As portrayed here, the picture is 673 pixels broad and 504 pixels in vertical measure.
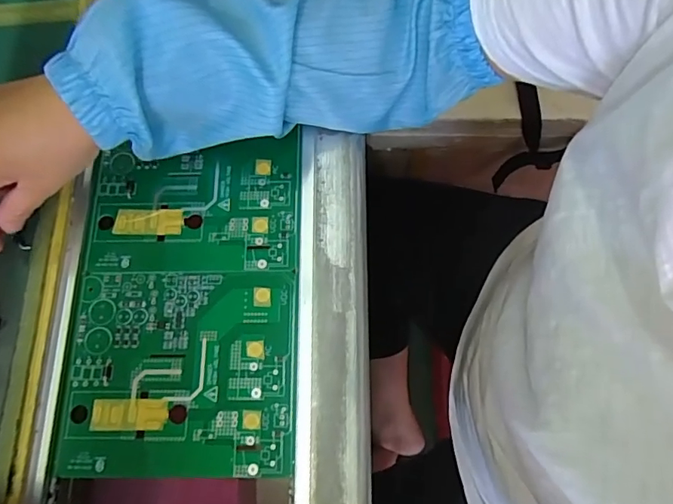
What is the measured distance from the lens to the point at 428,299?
23.90 inches

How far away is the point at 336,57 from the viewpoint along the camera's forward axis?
1.111ft

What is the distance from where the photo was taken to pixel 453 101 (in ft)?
1.210

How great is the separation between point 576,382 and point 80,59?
13.37 inches

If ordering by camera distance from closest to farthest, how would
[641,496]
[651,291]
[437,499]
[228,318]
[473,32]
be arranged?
[641,496], [651,291], [473,32], [228,318], [437,499]

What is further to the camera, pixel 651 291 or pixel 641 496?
pixel 651 291

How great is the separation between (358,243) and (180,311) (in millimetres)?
140

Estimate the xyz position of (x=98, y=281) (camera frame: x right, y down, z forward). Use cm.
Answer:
(-18.1, 2.3, 37.2)

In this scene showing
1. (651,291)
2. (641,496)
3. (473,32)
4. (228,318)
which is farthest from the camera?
(228,318)

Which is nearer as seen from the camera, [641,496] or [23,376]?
[641,496]

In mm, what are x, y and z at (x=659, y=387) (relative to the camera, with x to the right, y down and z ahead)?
(140, 58, 212)

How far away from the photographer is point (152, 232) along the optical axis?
38.2cm

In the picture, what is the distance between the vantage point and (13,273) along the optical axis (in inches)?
14.39

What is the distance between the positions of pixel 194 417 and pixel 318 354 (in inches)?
3.80

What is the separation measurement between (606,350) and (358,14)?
0.845ft

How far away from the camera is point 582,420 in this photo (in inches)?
9.26

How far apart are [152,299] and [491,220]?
0.419m

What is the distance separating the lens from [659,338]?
0.221m

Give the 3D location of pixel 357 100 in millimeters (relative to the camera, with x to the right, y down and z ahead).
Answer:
(15, -112, 361)

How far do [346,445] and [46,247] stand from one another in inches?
10.40

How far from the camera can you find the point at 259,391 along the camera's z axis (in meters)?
0.339

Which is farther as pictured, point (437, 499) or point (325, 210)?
point (437, 499)

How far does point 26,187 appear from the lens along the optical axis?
0.322 meters
